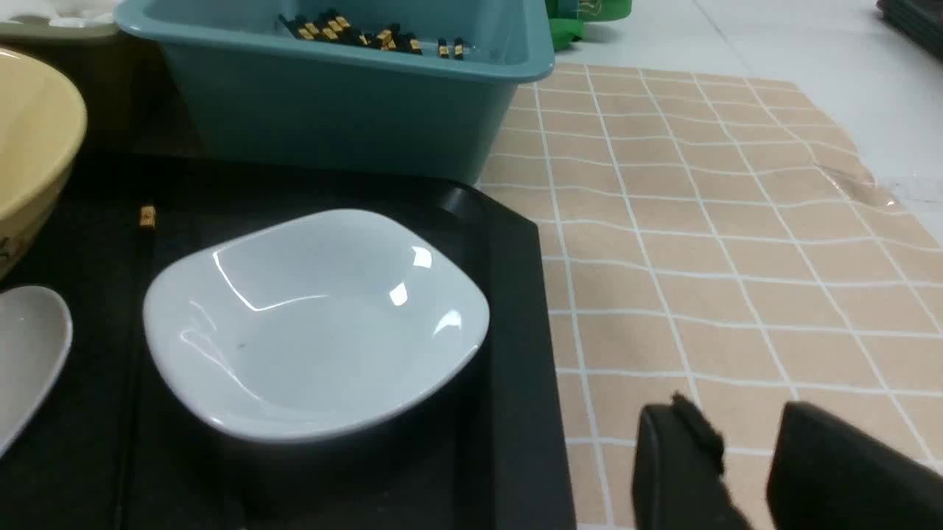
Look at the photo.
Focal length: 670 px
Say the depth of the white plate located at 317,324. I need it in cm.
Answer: 29.6 cm from the camera.
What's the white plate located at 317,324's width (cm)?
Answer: Probably around 12.5 cm.
